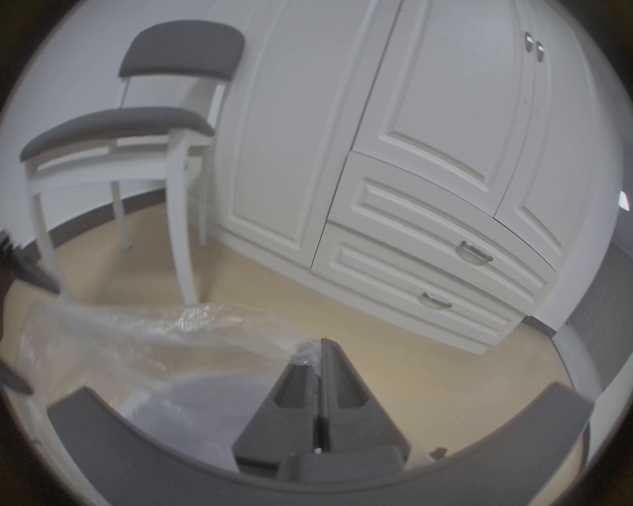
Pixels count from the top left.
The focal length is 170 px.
the surface at 291,130 distance to camera:
0.39m
the surface at 183,144 distance from viewpoint:
0.16m
the surface at 291,283 camera depth:
0.59m
estimated depth of the surface at 365,137:
0.34m
farther item, the surface at 307,154 vs the surface at 345,258:
the surface at 345,258
